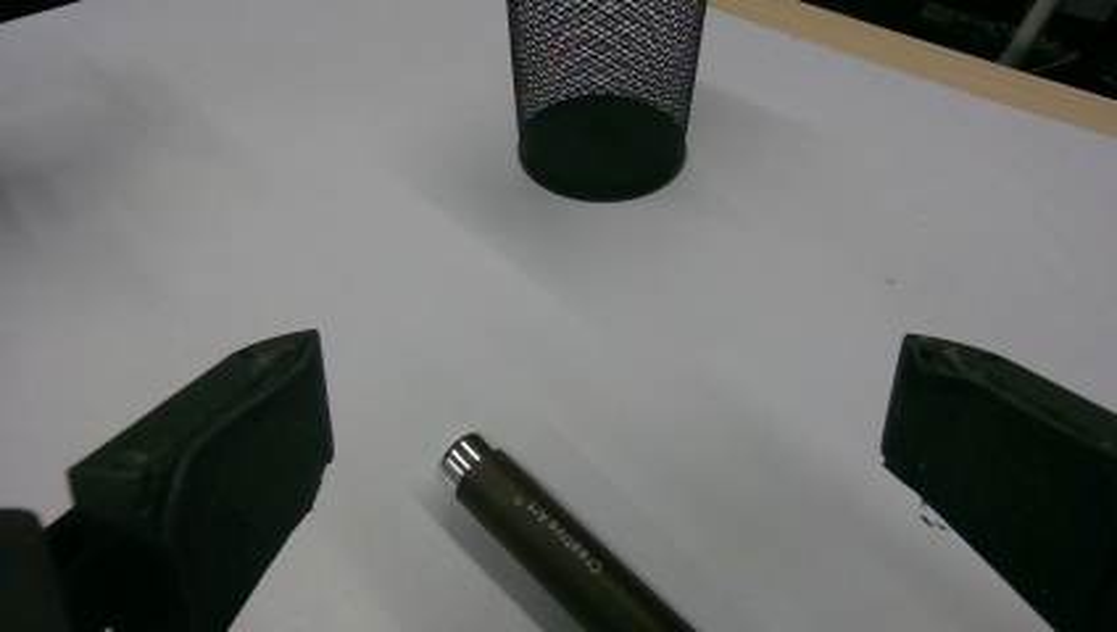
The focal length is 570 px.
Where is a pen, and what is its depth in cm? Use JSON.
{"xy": [567, 546], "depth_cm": 14.5}
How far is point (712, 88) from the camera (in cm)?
32.3
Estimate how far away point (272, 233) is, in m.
0.26
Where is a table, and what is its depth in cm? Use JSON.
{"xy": [794, 327], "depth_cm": 21.3}
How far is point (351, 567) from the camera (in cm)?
16.4
